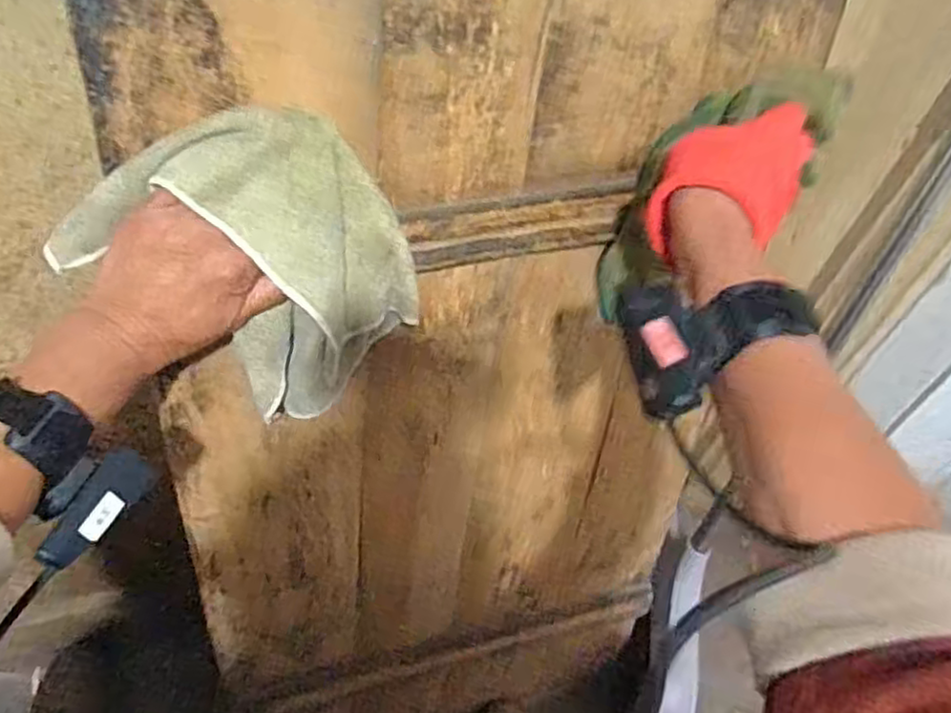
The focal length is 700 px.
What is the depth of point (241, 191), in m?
0.396
